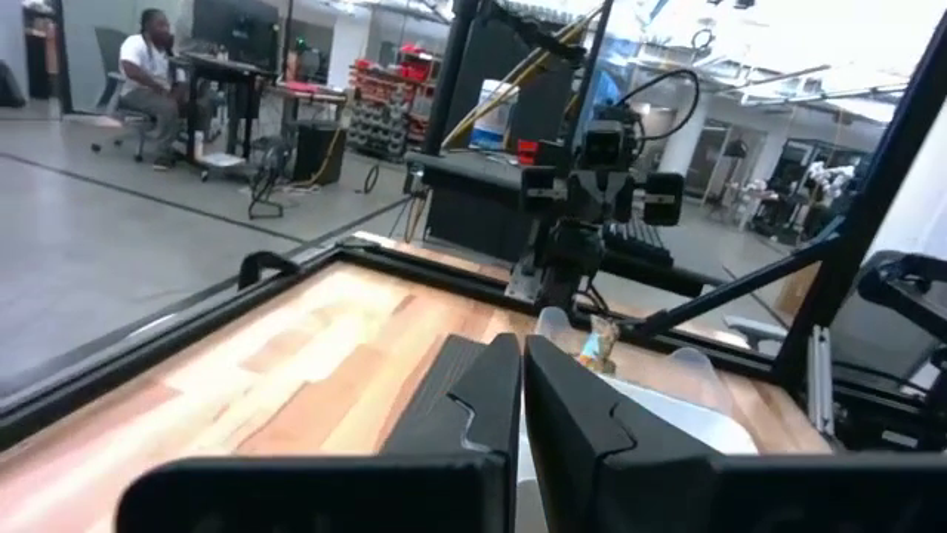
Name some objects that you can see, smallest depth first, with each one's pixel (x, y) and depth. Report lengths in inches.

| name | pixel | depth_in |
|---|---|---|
| white plastic tray | [712, 428] | 18.7 |
| black desk | [199, 67] | 127.8 |
| black computer monitor | [249, 30] | 132.0 |
| office chair | [135, 125] | 135.4 |

